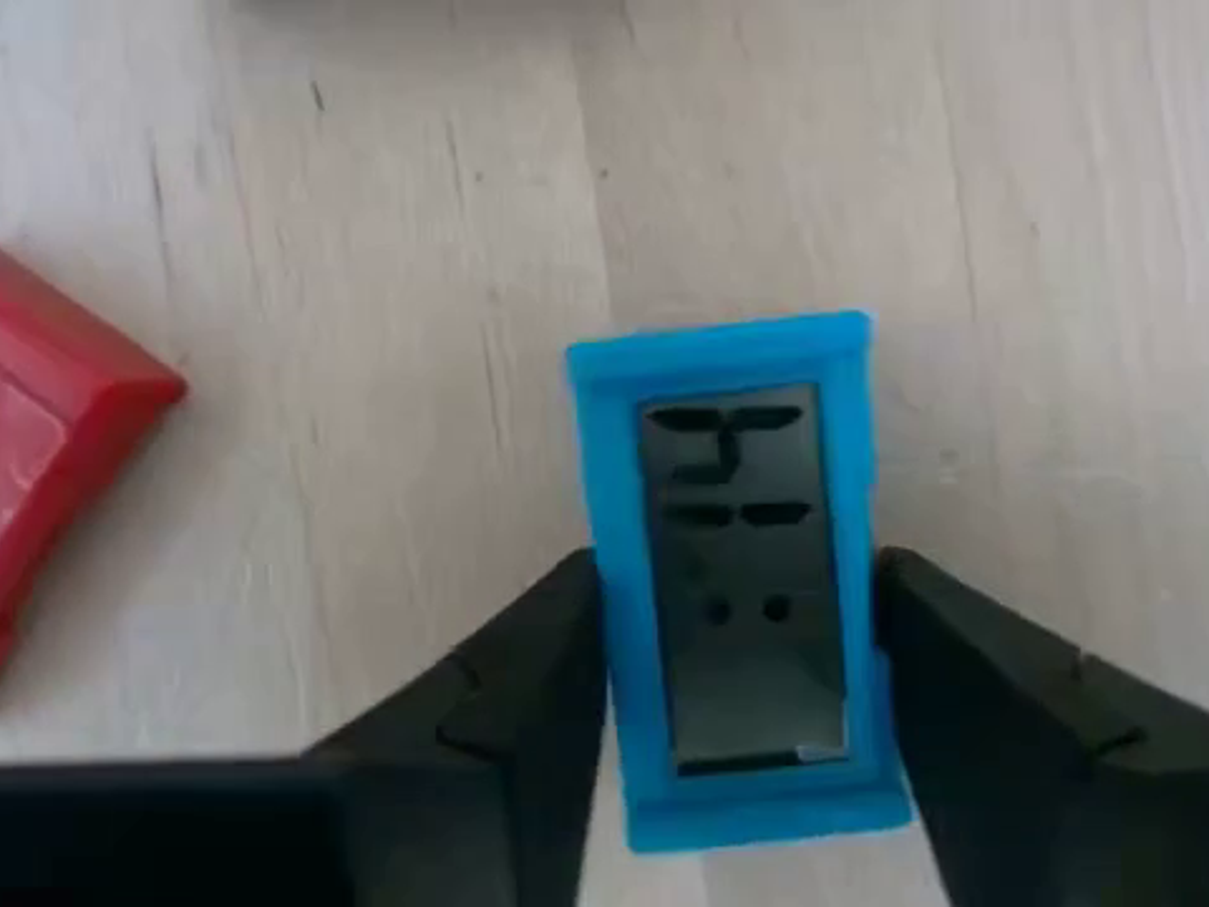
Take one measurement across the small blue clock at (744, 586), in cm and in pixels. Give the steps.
True span: about 6.0 cm
Edge pixels: (716, 328), (772, 839)
Span in the image = sqrt((772 - 716)^2 + (839 - 328)^2) = 514 px
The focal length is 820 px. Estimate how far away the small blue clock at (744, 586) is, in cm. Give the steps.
Distance from the camera = focal length * true span / span in the image = 820 * 6.0 / 514 = 9.6 cm
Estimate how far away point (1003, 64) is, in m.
0.10
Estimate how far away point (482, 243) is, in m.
0.10
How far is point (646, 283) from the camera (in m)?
0.10
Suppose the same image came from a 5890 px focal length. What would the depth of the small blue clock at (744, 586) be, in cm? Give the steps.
Distance from the camera = focal length * true span / span in the image = 5890 * 6.0 / 514 = 68.8 cm
